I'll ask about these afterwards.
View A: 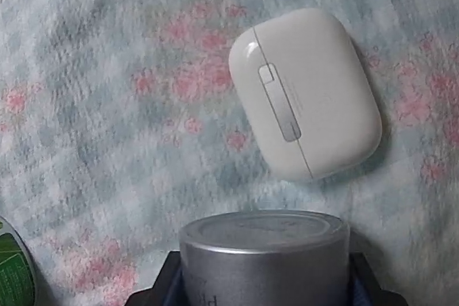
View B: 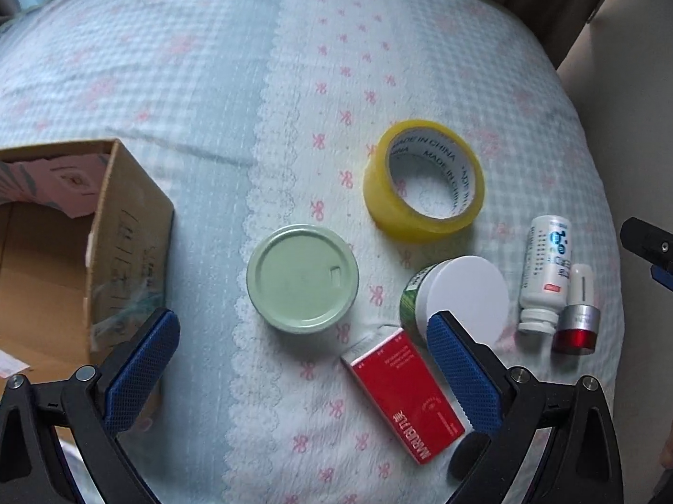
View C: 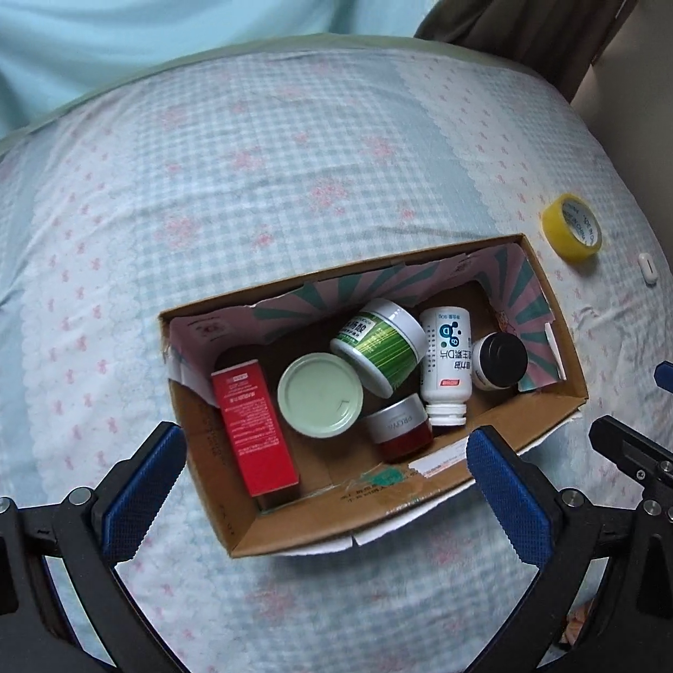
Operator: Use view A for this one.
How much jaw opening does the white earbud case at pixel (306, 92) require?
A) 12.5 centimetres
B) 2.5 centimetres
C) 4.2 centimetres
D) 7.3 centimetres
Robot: C)
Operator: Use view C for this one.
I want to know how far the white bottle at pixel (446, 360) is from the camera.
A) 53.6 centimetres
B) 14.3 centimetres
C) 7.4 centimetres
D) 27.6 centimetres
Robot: D)
